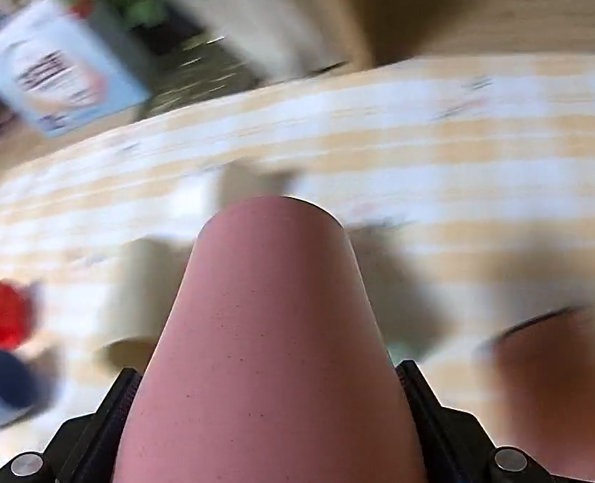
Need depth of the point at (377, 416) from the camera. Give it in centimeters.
approx. 8.2 cm
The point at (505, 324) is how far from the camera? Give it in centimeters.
approx. 25.8 cm
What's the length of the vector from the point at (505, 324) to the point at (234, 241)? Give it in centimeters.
approx. 21.0 cm
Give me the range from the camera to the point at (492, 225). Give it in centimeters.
approx. 29.6 cm
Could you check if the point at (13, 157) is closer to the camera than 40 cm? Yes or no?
no
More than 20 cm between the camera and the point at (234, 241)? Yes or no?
no
